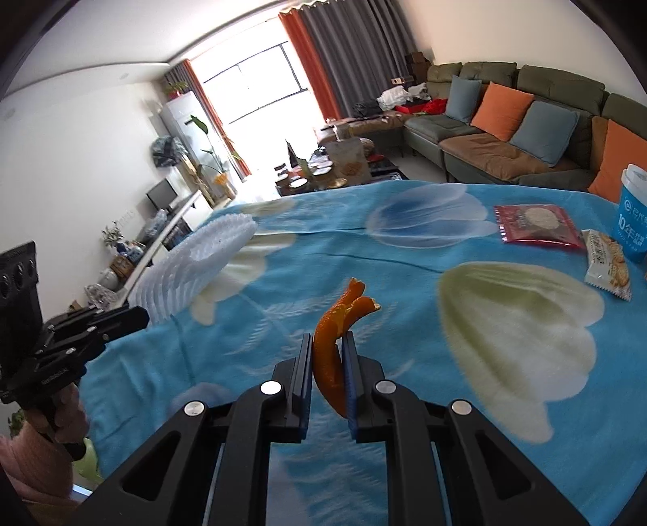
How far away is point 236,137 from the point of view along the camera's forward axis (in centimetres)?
314.1

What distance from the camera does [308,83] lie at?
2528mm

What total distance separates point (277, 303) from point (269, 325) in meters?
0.022

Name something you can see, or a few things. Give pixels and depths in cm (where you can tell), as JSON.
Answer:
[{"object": "red snack packet", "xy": [535, 225], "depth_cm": 15.1}, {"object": "orange peel", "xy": [335, 328], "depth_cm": 11.3}, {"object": "blue flowered tablecloth", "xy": [404, 263], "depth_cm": 18.0}, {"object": "blue paper cup", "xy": [633, 211]}, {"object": "cracker packet", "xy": [609, 263]}]

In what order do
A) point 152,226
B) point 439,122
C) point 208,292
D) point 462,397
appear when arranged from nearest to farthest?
point 462,397, point 208,292, point 439,122, point 152,226

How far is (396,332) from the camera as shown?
0.144 meters

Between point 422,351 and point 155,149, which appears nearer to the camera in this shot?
point 422,351

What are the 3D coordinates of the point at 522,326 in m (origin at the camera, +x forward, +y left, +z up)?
(0.112, -0.117, -0.028)

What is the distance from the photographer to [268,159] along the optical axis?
137.84 inches

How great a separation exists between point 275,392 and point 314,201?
0.271 m

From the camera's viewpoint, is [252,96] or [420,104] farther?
[252,96]

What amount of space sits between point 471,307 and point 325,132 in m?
2.458

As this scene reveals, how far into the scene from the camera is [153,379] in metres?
0.181

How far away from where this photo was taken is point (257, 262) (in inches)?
9.97

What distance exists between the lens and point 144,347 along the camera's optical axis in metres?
0.219

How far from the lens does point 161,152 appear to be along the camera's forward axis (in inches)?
87.46

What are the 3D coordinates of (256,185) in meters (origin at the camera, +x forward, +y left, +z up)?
(3.042, 0.914, 1.256)

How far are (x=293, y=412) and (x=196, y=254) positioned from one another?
0.394 feet
